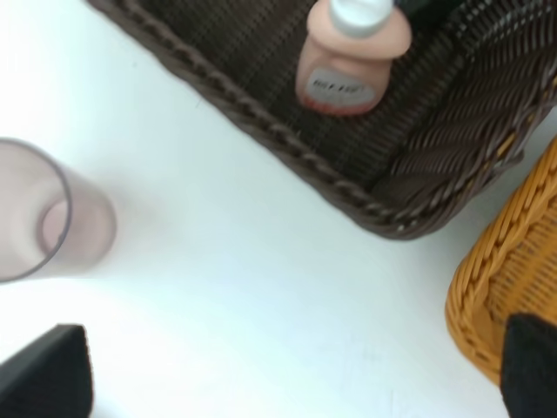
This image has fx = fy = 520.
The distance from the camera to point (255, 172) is 343 millimeters.
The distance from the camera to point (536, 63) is 272 millimeters.
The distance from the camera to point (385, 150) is 347 millimeters.
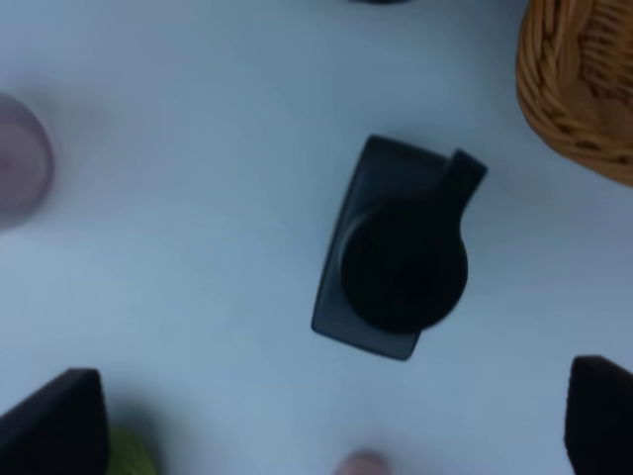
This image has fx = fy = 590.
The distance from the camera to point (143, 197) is 281 millimeters.
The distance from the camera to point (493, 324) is 286 millimeters.
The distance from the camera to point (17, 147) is 245 millimeters.
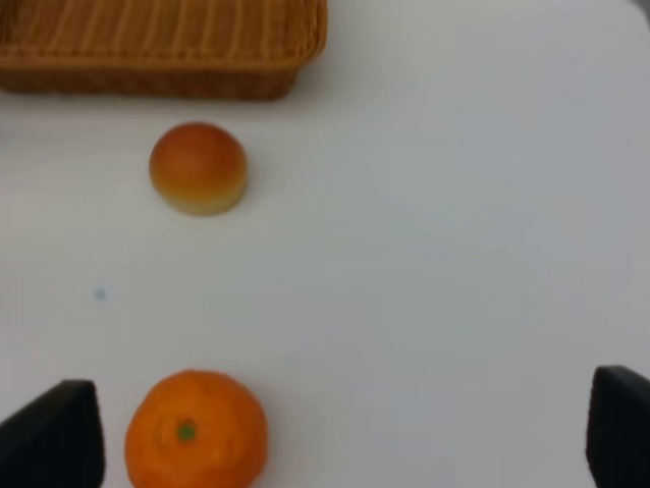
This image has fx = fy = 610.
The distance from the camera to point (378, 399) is 364 millimeters.
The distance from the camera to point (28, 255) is 410 millimeters.
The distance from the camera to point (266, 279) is 406 millimeters.
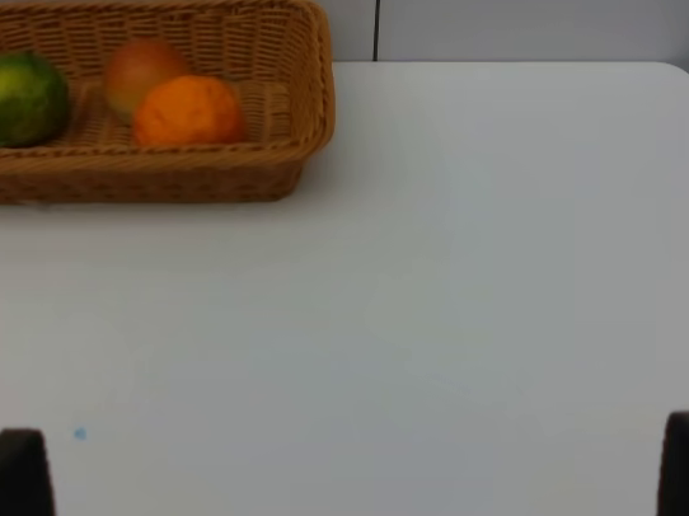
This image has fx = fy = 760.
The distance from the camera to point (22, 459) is 108 millimeters.
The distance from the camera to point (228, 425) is 424 millimeters.
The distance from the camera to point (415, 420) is 426 millimeters.
